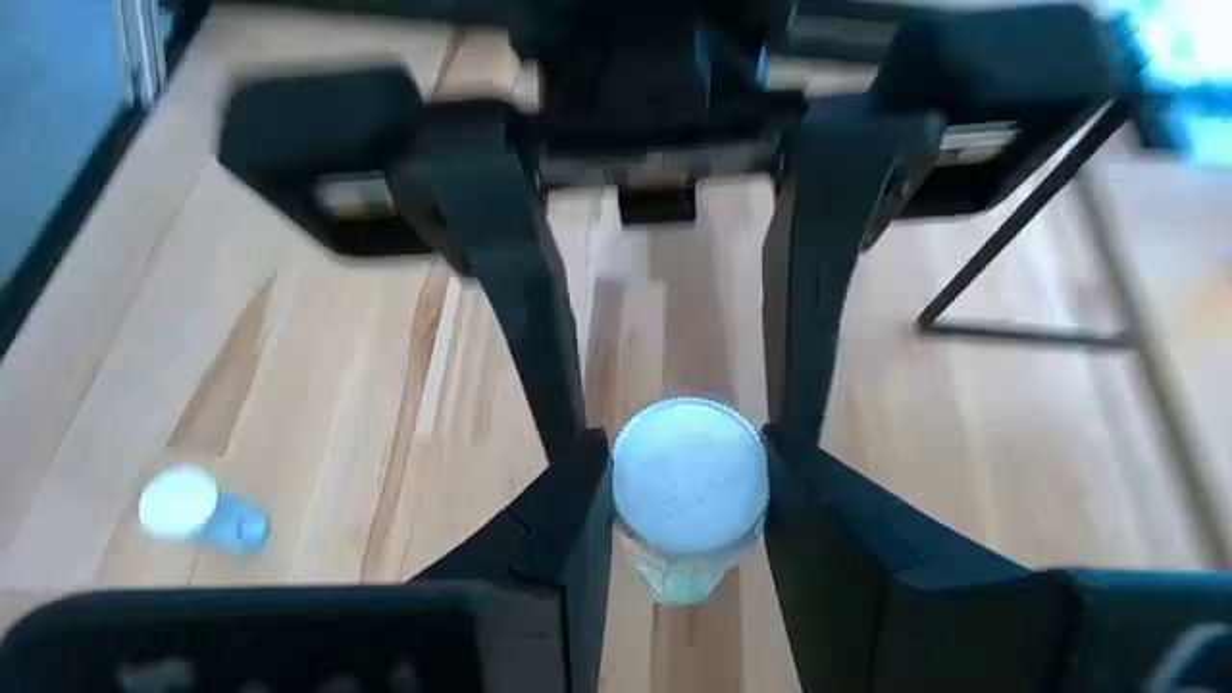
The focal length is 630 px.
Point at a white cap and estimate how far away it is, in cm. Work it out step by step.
Pixel: (178, 503)
Opposite edges: (178, 466), (178, 539)
Size in pixels = 539 - 466 = 73 px
True size: about 2.9 cm
Depth = focal length * true size / size in pixels = 630 * 2.9 / 73 = 25.0 cm
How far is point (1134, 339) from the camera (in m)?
0.395
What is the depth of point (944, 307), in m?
0.366
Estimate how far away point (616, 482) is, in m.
0.098
